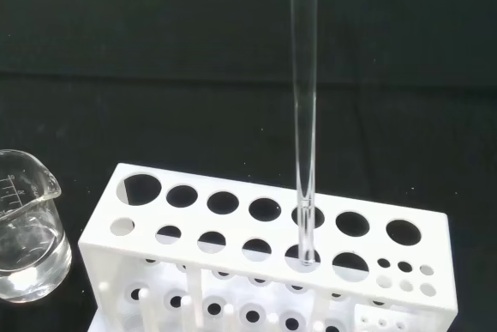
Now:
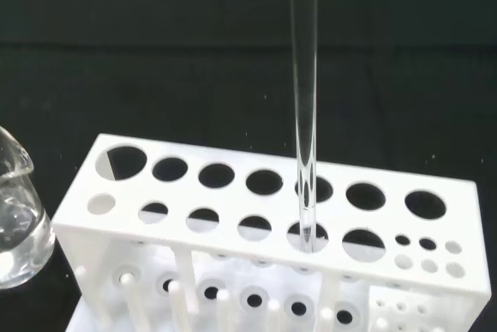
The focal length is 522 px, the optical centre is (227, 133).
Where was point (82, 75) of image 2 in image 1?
[94, 105]
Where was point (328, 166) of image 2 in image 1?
[320, 196]
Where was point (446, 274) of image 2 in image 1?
[420, 293]
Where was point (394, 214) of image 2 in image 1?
[377, 239]
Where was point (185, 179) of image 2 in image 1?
[195, 205]
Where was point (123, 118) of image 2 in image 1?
[132, 147]
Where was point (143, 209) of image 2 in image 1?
[159, 232]
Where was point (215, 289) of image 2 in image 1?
[217, 305]
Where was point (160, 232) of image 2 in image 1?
[175, 253]
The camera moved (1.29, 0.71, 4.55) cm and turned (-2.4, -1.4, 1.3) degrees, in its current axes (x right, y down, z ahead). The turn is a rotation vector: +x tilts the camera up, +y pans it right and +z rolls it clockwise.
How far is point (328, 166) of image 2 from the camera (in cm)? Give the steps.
In image 1: (320, 196)
Lens distortion: small
Without the rotation = (320, 196) rotated by (2.4, 1.4, -1.3) degrees = (334, 172)
Shift in x = 334 - 328 = 6 px, too small to triangulate
Depth: about 31.0 cm
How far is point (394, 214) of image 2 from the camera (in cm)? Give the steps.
In image 1: (377, 239)
Lens distortion: small
Without the rotation = (377, 239) rotated by (2.4, 1.4, -1.3) degrees = (392, 214)
Shift in x = 392 - 394 = -2 px, too small to triangulate
Depth: about 28.3 cm
